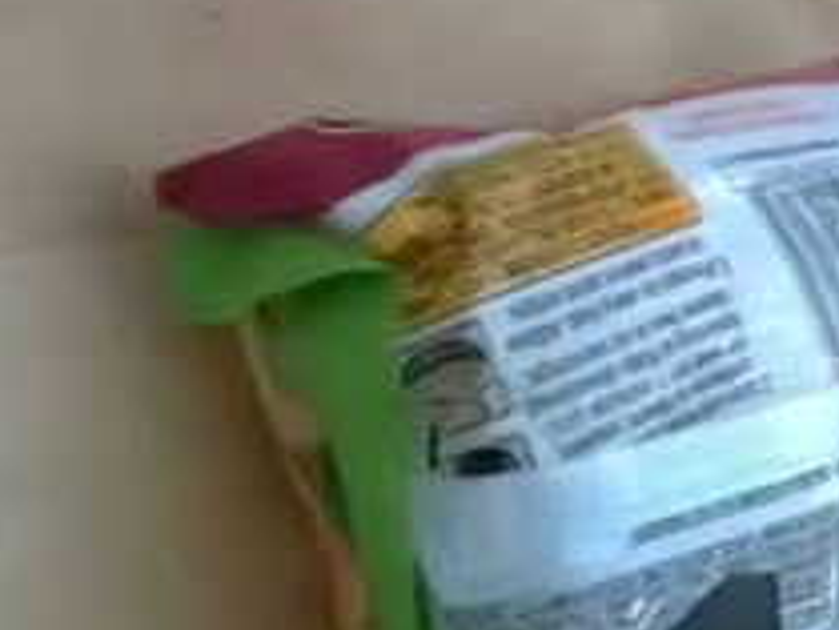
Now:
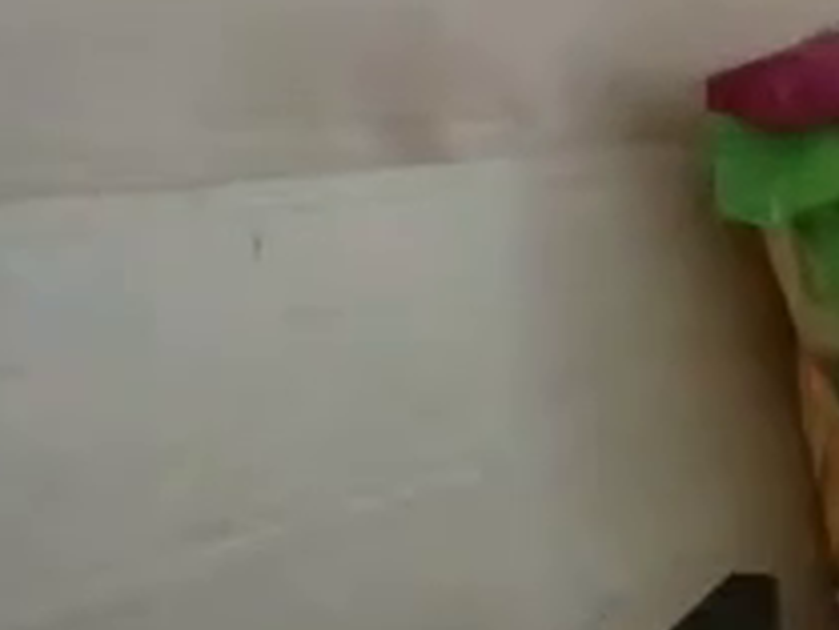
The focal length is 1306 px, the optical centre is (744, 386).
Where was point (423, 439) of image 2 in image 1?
out of view
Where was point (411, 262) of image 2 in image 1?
out of view
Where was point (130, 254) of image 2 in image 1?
out of view
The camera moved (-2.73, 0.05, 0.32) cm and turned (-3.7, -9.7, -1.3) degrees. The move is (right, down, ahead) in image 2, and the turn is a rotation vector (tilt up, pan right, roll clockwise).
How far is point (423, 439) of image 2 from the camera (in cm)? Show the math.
Same point in image 1: out of view, so can't triangulate
Depth: about 10.4 cm
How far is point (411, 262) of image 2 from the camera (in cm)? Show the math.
Same point in image 1: out of view, so can't triangulate
Depth: about 10.3 cm
